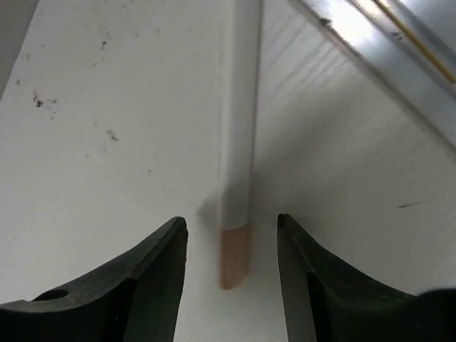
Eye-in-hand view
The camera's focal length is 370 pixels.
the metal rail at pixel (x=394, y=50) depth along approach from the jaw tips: 4 cm.
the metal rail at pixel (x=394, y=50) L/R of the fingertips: Right.
